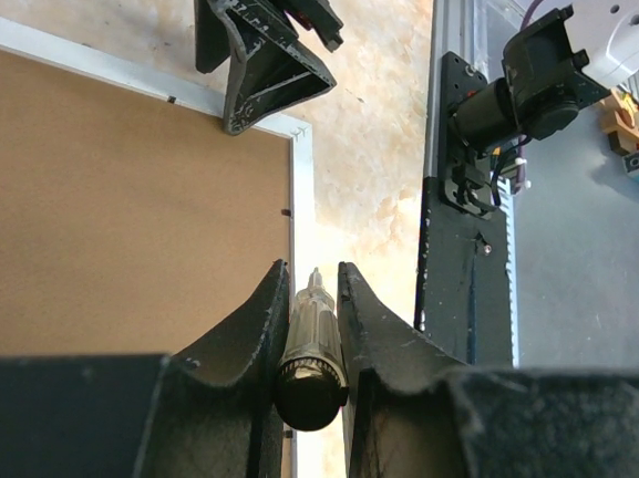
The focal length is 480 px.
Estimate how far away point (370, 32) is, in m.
0.490
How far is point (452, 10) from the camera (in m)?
0.603
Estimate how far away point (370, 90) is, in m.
0.461
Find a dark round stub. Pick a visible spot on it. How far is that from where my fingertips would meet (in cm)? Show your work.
Where the fingertips would meet: pixel (315, 274), depth ≈ 14.9 cm
Dark round stub: pixel (309, 392), depth ≈ 8.8 cm
Ahead = object depth - fingertip depth = 8.8 - 14.9 = -6.1 cm
Right of the fingertips ≈ -0.1 cm
Down from the fingertips ≈ 1.4 cm
Straight-line distance = √(ahead² + right² + down²) = √((-6.1)² + (-0.1)² + 1.4²) = 6.3 cm
